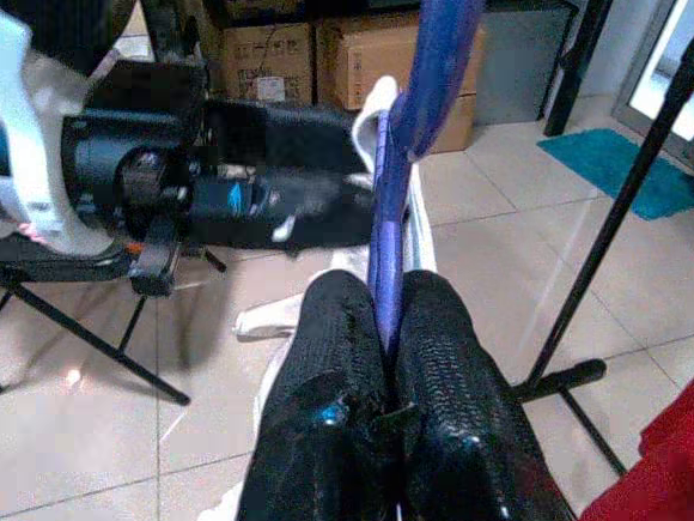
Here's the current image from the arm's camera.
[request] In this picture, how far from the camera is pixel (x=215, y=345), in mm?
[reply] 1089 mm
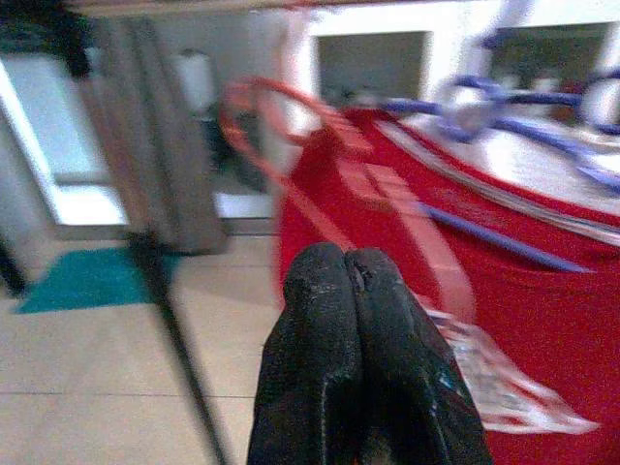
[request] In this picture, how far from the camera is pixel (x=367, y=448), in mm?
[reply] 63 mm
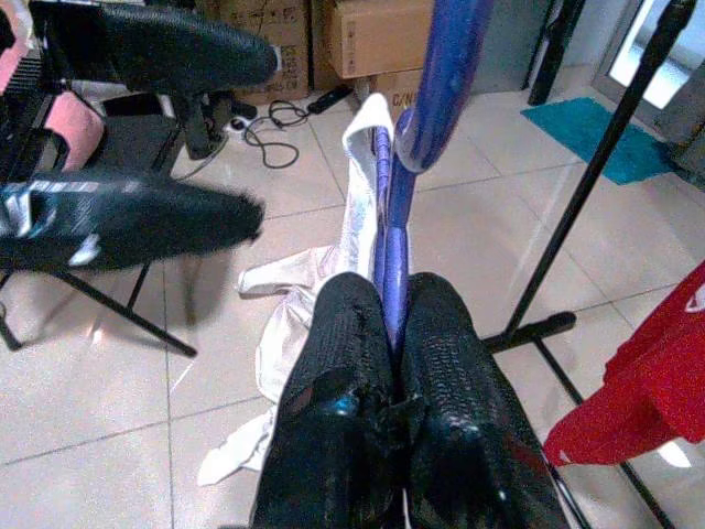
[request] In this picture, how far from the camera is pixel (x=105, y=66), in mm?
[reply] 155 mm
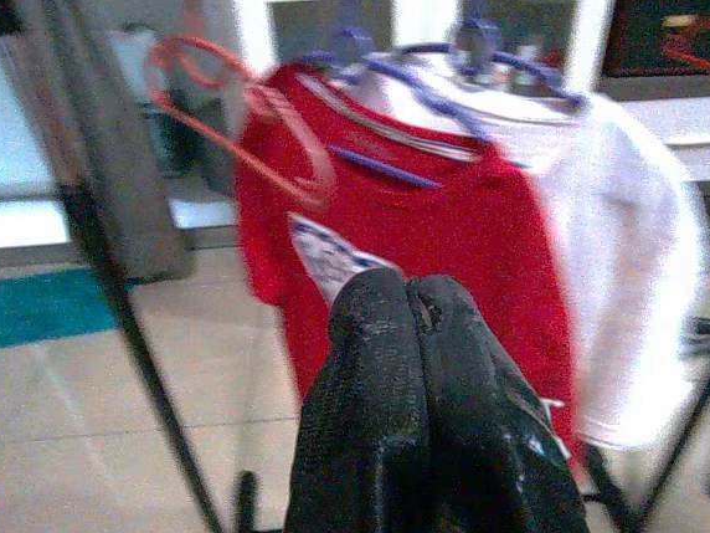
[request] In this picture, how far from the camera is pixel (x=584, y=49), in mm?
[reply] 978 mm
